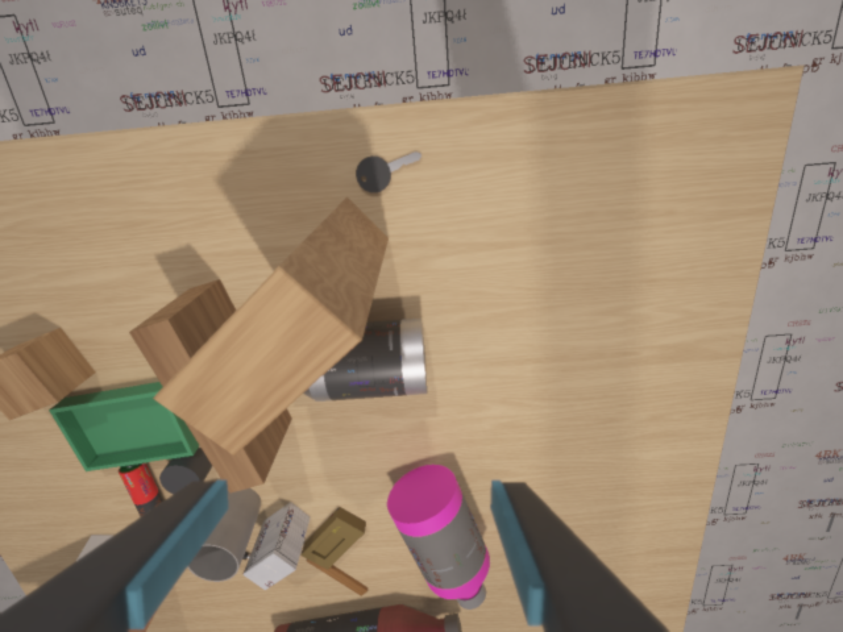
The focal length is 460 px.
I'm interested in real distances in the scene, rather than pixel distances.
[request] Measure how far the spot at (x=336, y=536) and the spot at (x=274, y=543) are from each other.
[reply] ~7 cm
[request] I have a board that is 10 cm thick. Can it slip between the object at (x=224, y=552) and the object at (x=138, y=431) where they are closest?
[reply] No
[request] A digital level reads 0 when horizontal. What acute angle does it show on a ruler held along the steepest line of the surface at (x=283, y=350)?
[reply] ~0°
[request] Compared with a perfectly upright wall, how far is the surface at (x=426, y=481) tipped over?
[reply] ~0°
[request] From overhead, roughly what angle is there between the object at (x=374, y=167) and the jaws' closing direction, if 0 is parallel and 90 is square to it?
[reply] ~40°
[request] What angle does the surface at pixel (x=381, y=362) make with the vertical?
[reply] ~67°
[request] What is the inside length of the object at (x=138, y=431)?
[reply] ~9 cm
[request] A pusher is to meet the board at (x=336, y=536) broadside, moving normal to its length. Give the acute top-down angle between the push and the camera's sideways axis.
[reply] ~39°
